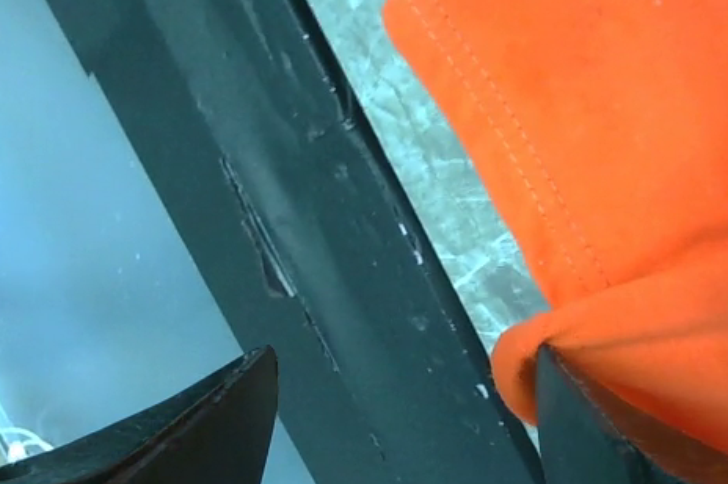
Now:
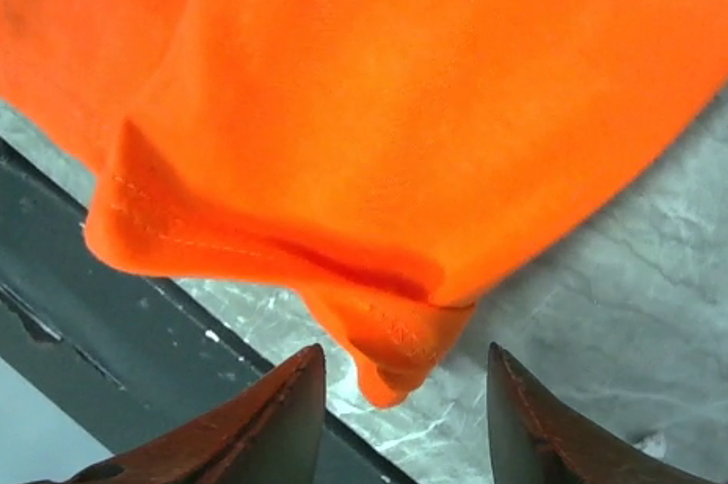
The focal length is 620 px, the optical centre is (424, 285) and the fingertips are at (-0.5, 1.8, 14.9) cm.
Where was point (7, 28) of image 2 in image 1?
[514, 72]
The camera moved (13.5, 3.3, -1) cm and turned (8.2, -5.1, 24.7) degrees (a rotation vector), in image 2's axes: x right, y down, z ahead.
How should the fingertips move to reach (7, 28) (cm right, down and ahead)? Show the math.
Match in image 1: (514, 72)
Lens distortion: small
Without the rotation = (514, 72) rotated by (-8.2, 5.1, -24.7) degrees = (488, 134)
Disparity in x = 488 - 7 = 481 px
Pixels from centre = 488 - 424 = 64 px
Depth = (focal length · move right - pixels from centre · move ahead) / disparity = (620 · 13.5 - 64 · (-1)) / 481 = (8370 - (-64)) / 481 = 8434 / 481 = 17.5 cm
Right of the camera ≈ -12.0 cm
Down from the camera ≈ -7.4 cm
Offset = (right, down, depth) - fingertips = (-12.0, -7.4, 17.5) - (-0.5, 1.8, 14.9) = (-11.5, -9.2, 2.6) cm
Is that point where the fingertips would close? no
